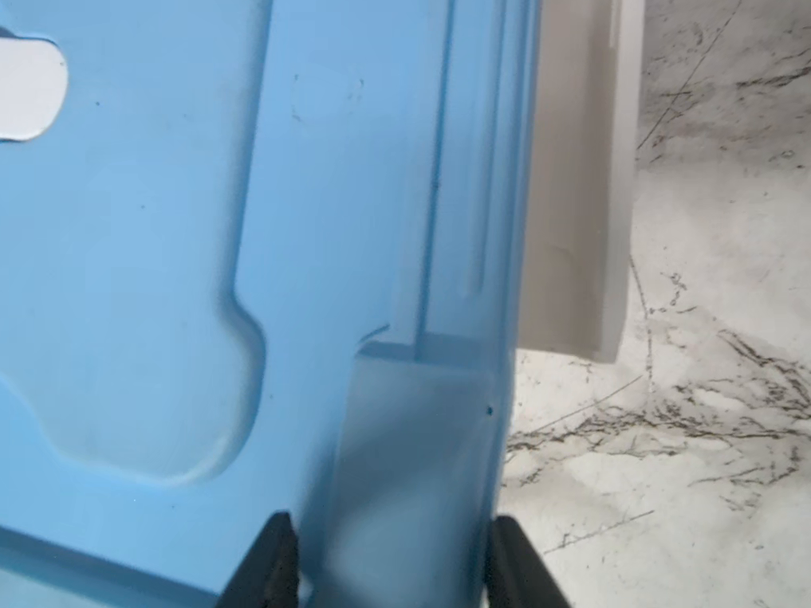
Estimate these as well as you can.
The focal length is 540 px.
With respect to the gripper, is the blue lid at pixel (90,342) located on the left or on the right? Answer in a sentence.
To center on the blue lid at pixel (90,342), the arm must translate left.
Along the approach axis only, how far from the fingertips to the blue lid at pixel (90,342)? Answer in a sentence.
Looking down the gripper's axis, the fingertips are behind the blue lid at pixel (90,342) by 36 millimetres.
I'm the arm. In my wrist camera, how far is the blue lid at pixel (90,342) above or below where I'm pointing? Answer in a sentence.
In the gripper's frame, the blue lid at pixel (90,342) sits relative to its pointing line, up or down, at 16 millimetres up.
